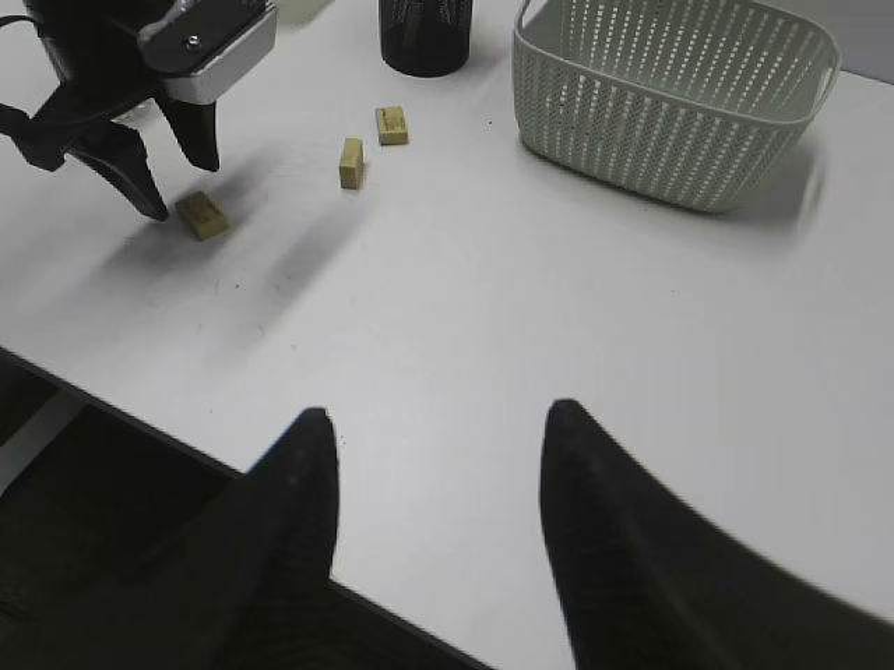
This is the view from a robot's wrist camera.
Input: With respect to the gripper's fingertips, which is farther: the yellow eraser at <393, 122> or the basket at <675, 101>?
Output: The yellow eraser.
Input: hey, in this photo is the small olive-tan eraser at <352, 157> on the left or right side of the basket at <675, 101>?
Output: Left.
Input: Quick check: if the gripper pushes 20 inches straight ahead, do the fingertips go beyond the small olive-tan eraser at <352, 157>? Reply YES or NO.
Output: YES.
